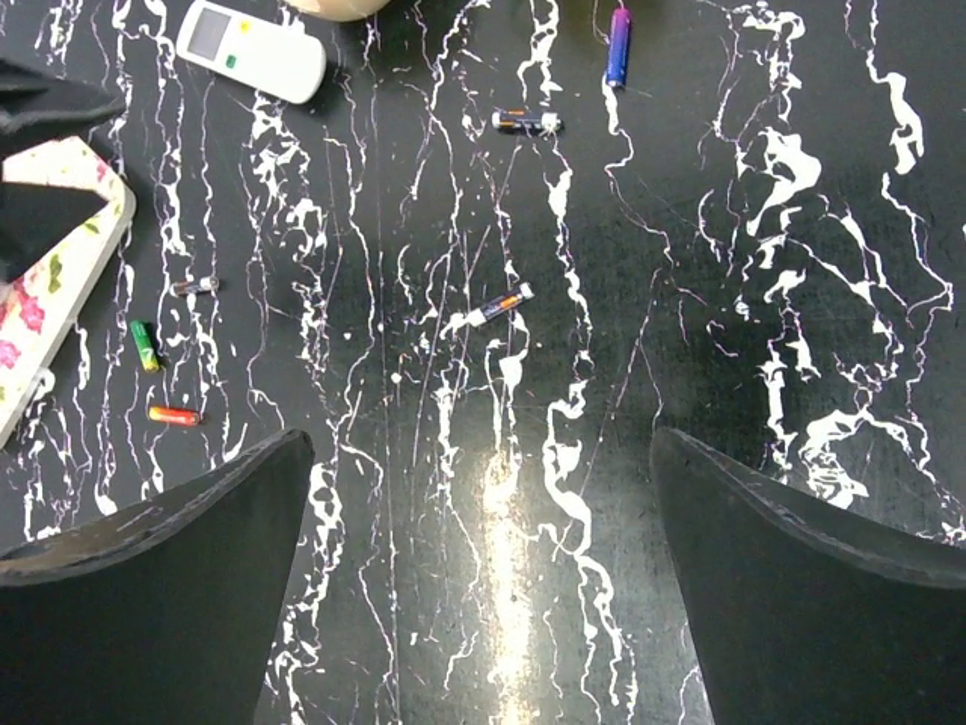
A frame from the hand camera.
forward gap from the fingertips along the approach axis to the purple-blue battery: 268 mm
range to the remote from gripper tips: 412 mm
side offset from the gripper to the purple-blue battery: right by 76 mm
